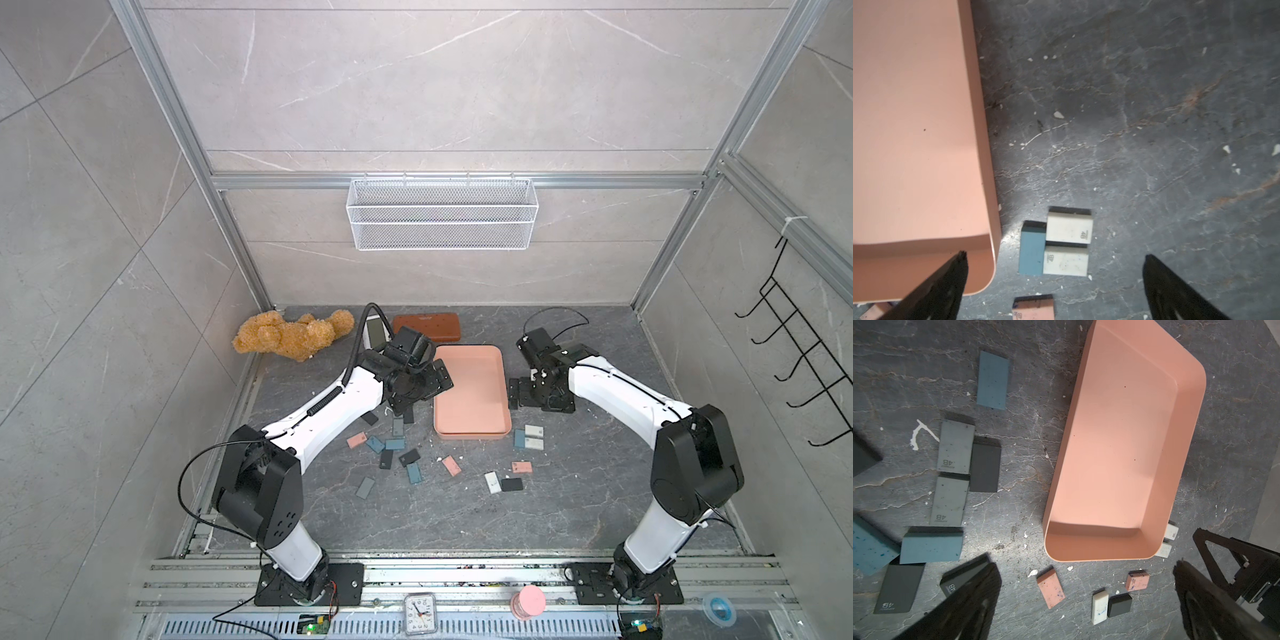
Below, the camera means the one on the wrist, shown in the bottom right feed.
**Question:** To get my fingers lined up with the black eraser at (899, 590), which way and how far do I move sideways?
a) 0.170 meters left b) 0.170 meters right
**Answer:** a

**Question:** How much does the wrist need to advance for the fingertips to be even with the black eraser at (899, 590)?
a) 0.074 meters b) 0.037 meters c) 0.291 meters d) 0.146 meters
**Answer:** b

